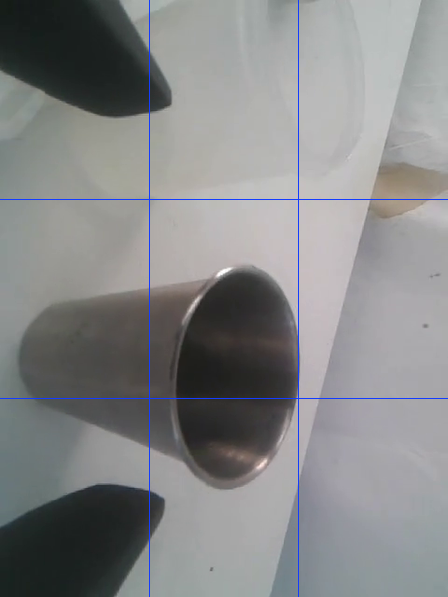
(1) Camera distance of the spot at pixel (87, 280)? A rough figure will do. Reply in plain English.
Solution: The camera is 0.27 m from the spot at pixel (87, 280).
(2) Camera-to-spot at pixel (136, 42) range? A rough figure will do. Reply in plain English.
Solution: Depth: 0.09 m.
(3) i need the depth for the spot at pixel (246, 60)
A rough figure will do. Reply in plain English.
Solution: 0.20 m from the camera.
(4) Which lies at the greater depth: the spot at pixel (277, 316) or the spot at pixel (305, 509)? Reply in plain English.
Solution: The spot at pixel (305, 509) is deeper.
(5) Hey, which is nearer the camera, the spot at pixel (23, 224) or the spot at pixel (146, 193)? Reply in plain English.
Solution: The spot at pixel (23, 224) is closest.
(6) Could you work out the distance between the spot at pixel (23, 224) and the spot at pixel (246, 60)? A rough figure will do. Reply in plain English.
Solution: Approximately 0.14 m.
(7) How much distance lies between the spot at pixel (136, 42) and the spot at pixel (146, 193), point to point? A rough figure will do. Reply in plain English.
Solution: approx 0.20 m
